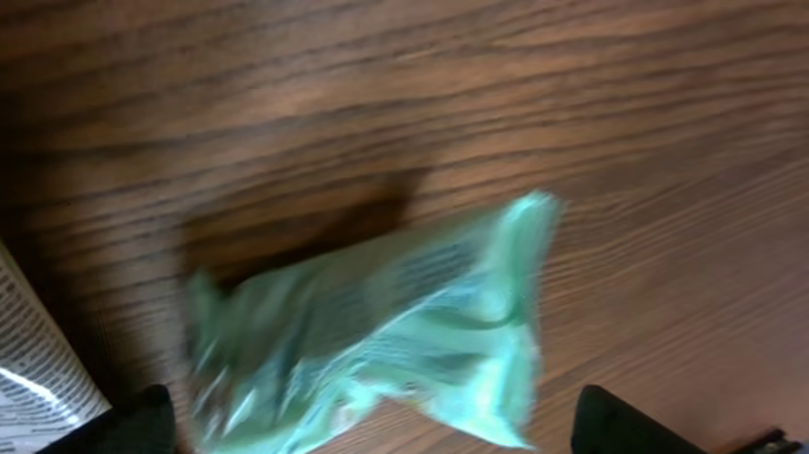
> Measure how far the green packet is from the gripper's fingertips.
2.8 cm.
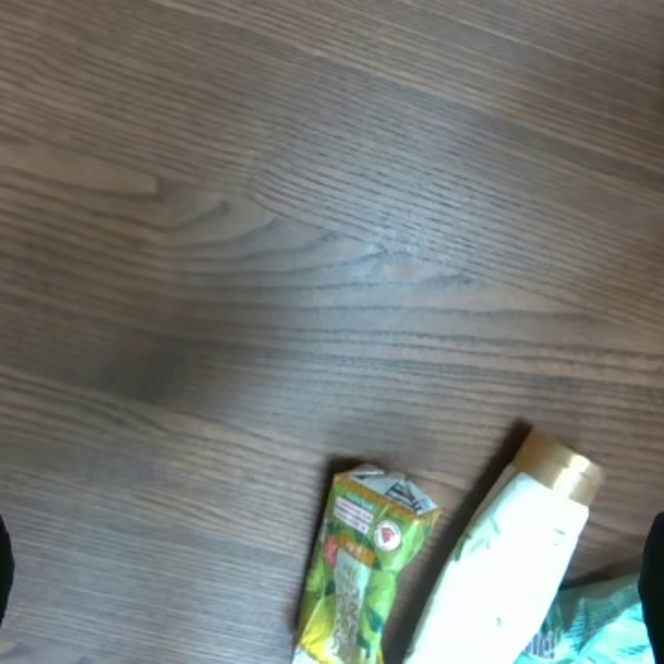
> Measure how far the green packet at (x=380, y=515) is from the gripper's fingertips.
22.6 cm.
